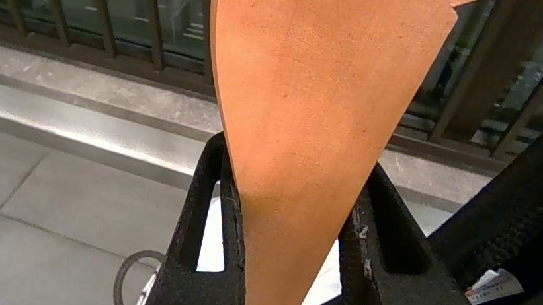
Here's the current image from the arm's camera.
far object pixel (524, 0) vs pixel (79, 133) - Pixel (79, 133).
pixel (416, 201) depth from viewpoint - 90.4 cm.
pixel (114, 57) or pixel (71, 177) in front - Pixel (114, 57).
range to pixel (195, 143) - 103.2 cm.
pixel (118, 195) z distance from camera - 113.8 cm.
